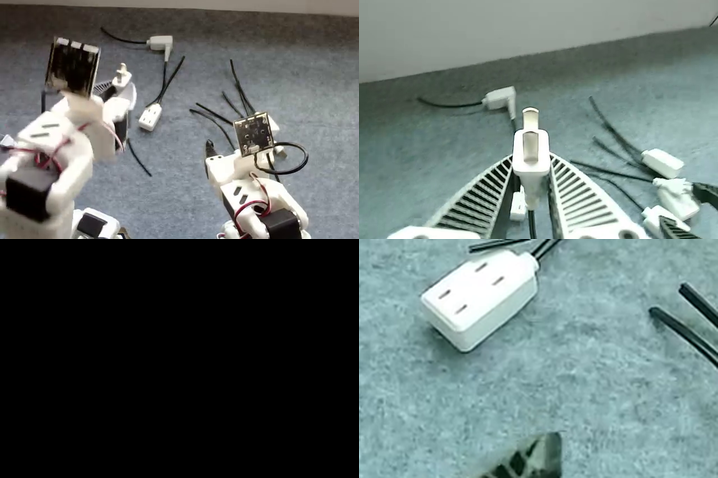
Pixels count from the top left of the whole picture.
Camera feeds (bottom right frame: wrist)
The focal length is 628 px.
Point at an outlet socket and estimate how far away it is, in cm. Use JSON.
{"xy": [480, 298], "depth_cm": 28.8}
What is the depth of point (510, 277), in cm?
29.4
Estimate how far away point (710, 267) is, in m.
0.313
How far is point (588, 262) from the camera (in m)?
0.319
